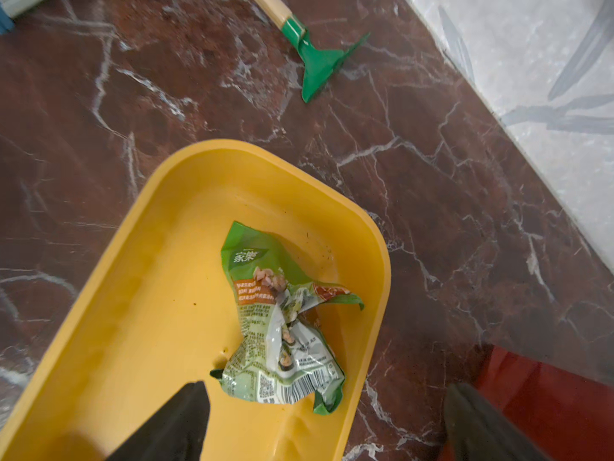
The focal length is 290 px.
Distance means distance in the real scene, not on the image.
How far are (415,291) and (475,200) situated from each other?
133mm

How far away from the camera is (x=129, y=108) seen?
22.7 cm

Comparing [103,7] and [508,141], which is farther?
[508,141]

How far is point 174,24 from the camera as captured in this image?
9.68 inches

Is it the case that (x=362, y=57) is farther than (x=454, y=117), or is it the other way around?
(x=454, y=117)

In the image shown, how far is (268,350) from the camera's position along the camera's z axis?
0.568 ft

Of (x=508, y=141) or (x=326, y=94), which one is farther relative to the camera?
(x=508, y=141)

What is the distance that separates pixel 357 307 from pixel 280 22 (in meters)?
0.240

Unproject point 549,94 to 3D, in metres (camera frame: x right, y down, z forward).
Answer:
(0.293, -0.153, 0.328)

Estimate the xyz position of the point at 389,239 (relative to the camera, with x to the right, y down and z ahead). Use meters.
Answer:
(0.083, 0.008, 0.282)

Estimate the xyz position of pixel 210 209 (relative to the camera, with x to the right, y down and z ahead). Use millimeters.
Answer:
(-74, -15, 228)

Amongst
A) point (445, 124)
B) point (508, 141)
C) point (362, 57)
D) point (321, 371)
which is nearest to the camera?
point (321, 371)

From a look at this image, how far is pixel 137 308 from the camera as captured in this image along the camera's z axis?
0.205 meters

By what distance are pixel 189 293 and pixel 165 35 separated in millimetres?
195

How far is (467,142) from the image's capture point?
33.2cm

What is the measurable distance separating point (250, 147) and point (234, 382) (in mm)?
142

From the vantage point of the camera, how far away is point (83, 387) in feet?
0.605

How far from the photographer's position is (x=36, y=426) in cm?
15.0

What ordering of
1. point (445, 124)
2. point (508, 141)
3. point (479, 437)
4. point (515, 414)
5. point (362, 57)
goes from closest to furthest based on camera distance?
point (479, 437) → point (515, 414) → point (362, 57) → point (445, 124) → point (508, 141)

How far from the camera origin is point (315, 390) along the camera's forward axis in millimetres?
180

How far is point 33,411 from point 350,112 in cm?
29.3

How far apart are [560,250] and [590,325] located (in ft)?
0.338

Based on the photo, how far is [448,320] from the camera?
0.291 metres
